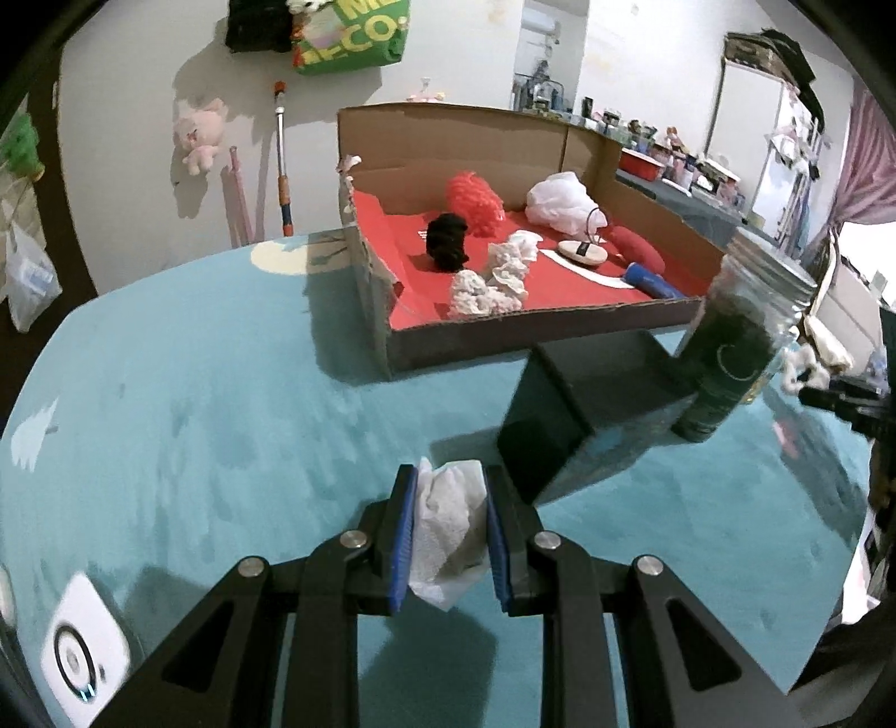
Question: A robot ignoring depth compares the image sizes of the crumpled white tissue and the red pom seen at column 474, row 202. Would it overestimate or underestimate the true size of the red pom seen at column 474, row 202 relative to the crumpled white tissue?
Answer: underestimate

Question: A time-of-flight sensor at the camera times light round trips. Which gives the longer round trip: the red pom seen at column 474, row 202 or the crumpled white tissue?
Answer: the red pom

